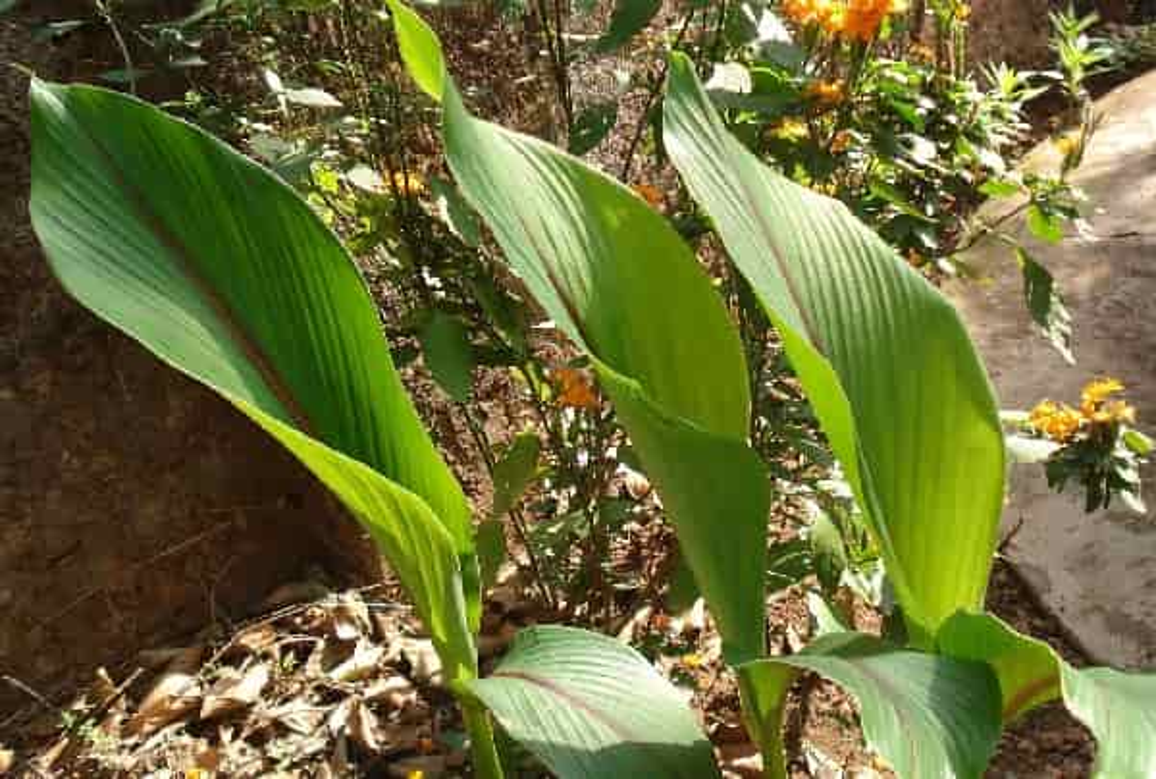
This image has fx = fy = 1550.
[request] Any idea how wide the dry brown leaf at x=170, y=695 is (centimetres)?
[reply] 3.9 cm.
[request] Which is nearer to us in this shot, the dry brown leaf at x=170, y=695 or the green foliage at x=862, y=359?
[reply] The green foliage.
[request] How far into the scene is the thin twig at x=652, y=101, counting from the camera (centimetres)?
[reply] 116.5 cm.
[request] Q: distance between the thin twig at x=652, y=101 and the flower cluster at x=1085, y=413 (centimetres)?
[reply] 39.7 cm.
